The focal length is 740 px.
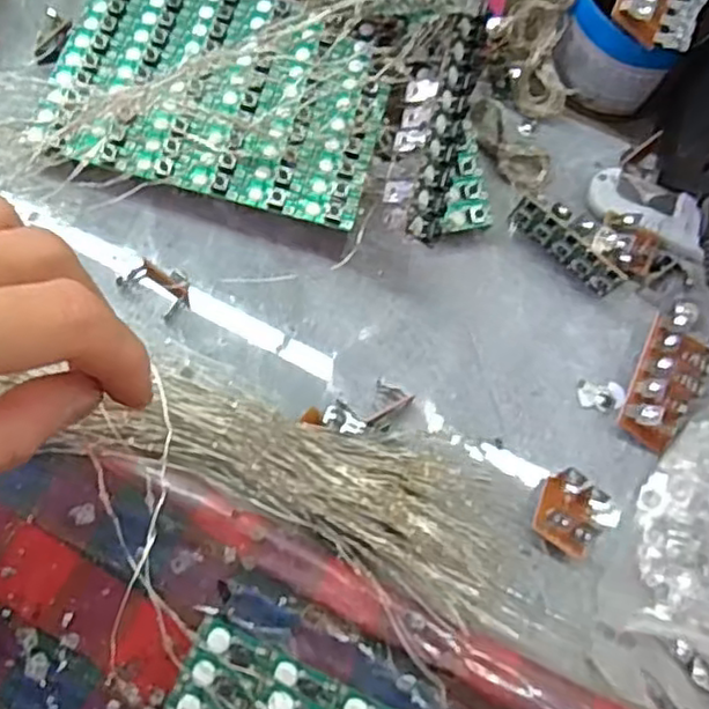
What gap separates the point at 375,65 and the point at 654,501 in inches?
7.43

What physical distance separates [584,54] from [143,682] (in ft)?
0.93

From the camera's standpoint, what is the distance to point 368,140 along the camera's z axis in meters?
0.28

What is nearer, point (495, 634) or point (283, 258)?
point (495, 634)

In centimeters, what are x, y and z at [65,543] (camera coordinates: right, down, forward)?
(-9.5, 6.1, 24.3)

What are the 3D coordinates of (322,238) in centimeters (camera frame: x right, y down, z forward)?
(-1.3, -4.6, 28.7)

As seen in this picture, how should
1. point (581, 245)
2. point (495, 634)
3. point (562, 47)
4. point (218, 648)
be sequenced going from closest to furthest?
point (218, 648)
point (495, 634)
point (581, 245)
point (562, 47)

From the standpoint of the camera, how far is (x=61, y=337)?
15.1cm

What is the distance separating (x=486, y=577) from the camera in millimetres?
245

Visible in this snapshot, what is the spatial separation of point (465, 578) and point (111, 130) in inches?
7.91

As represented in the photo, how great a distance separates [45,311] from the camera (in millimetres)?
147

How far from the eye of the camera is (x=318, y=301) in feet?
0.92

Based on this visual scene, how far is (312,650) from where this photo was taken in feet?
0.81

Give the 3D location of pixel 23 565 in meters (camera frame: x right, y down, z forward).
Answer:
(-0.107, 0.067, 0.239)

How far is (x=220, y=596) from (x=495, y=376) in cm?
12.3

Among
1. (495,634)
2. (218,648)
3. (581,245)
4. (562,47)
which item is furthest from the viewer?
(562,47)

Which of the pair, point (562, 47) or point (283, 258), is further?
point (562, 47)

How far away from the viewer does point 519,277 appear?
296 mm

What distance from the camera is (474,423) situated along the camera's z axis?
27.9 cm

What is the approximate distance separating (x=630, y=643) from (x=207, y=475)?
0.15 meters

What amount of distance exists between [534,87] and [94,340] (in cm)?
23.0

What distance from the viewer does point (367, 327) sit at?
28.1 cm
